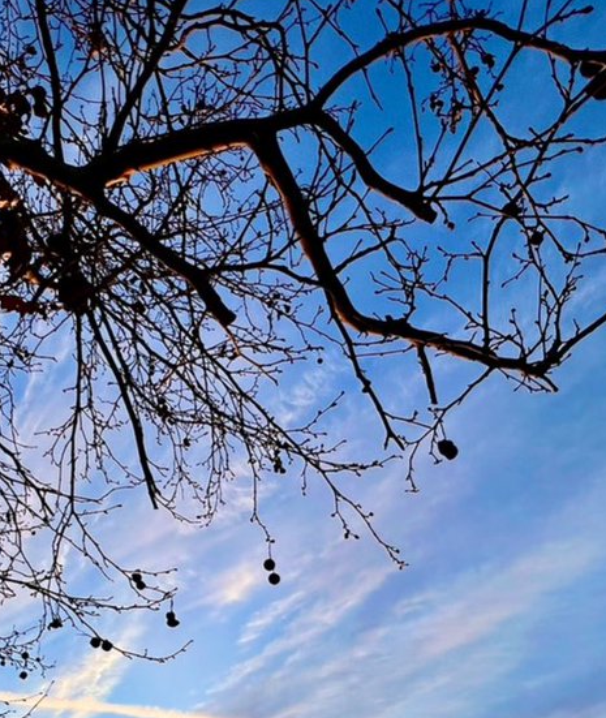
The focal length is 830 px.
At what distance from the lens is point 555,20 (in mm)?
3012

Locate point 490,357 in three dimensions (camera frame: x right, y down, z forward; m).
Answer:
(0.66, 0.02, 3.21)

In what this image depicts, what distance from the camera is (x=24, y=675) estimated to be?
3956 mm

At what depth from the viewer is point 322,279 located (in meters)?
3.55

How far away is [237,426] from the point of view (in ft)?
14.9

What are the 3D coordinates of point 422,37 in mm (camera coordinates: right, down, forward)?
(392, -1113, 3269)

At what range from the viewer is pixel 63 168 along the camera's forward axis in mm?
3124

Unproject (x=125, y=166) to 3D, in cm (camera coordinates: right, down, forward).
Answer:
(-73, -76, 344)

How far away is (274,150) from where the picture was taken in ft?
11.4

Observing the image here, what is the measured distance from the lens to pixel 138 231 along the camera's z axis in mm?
3291

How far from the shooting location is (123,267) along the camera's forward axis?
150 inches

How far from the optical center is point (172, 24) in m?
2.80
